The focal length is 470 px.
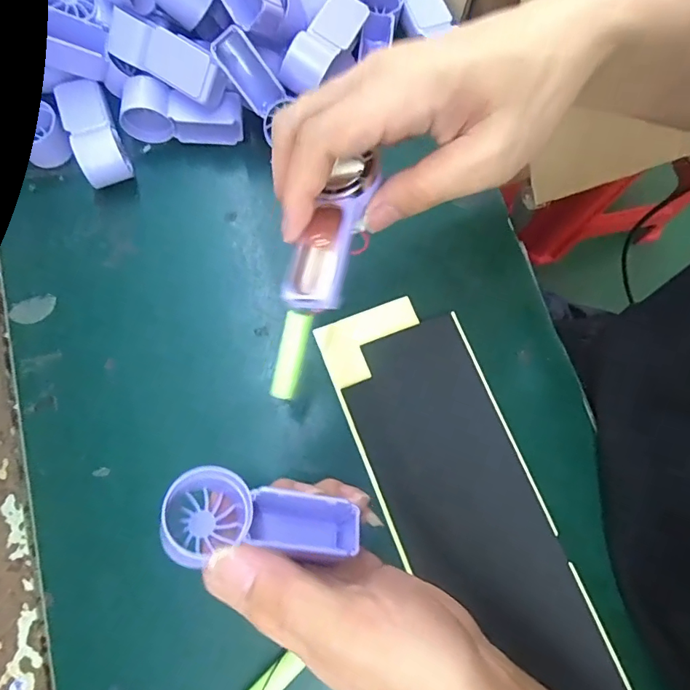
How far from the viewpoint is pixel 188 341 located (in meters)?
0.352

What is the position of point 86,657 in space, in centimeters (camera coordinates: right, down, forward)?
(-16.6, 20.1, 30.2)

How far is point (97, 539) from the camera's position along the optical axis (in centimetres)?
31.6

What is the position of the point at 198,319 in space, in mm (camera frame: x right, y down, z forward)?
(-111, -19, 357)

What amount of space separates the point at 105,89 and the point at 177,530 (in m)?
0.354

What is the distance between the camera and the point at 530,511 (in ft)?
1.067

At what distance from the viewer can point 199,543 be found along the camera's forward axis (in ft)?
0.750

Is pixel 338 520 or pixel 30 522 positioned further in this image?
pixel 30 522

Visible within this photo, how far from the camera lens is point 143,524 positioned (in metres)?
0.321

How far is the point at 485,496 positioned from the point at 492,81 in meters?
0.255

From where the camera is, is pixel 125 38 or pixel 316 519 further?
pixel 125 38

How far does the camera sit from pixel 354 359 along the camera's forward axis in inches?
13.69

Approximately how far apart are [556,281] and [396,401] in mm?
1194

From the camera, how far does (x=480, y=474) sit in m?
0.329

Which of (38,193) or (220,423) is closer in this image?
(220,423)

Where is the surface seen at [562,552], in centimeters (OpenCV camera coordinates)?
(14.9, 14.2, 32.2)

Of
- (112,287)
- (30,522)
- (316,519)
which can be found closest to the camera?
(316,519)

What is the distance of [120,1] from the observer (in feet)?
1.154

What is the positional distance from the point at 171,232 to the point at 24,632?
29.1 cm

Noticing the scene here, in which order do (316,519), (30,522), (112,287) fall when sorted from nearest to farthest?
(316,519) → (30,522) → (112,287)

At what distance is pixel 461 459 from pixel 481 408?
0.040m

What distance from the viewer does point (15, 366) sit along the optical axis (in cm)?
34.2

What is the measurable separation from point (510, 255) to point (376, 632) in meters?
0.292
